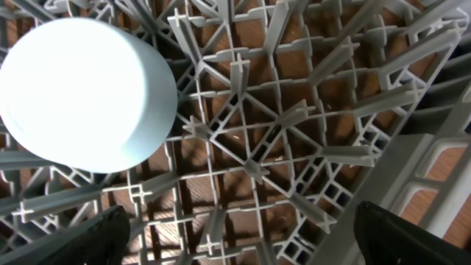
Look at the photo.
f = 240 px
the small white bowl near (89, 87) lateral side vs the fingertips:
left
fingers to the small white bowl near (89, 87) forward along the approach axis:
78 mm
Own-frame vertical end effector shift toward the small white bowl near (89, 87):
up
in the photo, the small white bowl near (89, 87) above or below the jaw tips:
above
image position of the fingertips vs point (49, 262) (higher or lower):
higher
